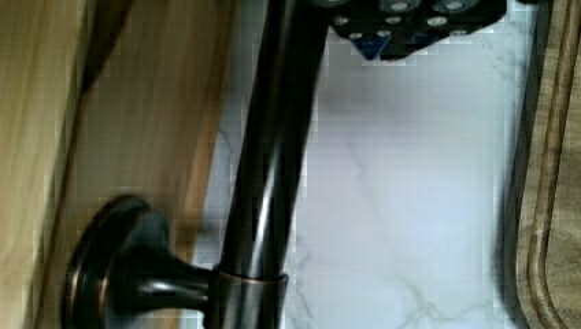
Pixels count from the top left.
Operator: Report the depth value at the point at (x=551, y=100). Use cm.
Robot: Around 20.2 cm.
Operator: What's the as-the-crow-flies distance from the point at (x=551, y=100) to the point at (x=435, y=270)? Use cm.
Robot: Around 9.9 cm.
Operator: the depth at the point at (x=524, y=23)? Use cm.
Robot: Around 21.6 cm.
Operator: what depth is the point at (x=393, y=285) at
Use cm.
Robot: Around 21.5 cm.
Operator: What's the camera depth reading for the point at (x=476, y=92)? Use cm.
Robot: Around 21.6 cm.
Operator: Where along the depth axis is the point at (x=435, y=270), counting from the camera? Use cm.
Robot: Around 21.3 cm.
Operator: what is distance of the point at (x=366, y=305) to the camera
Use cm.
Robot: Around 21.6 cm.
